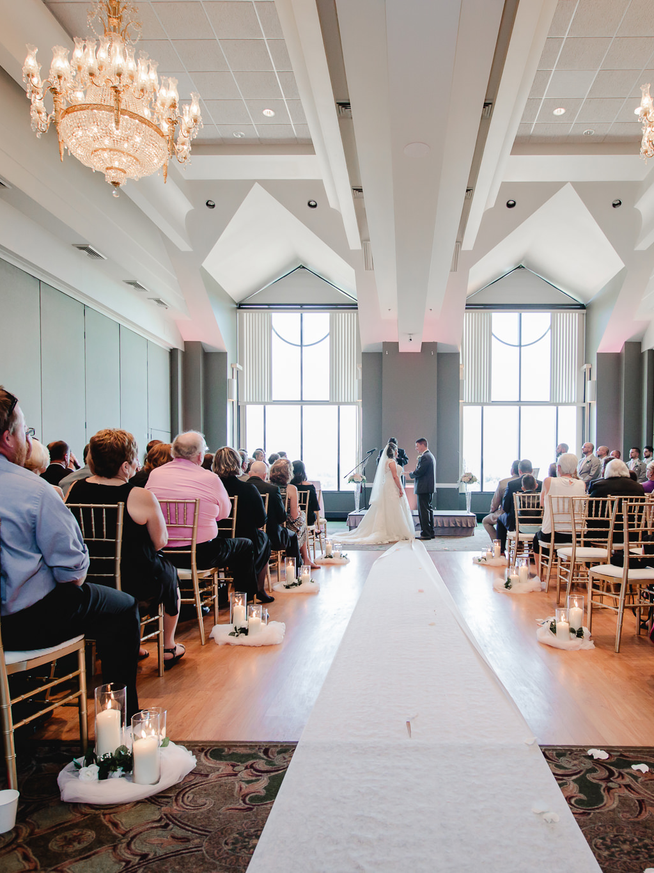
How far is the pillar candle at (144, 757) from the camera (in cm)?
200.6
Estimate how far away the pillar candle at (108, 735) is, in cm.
205.1
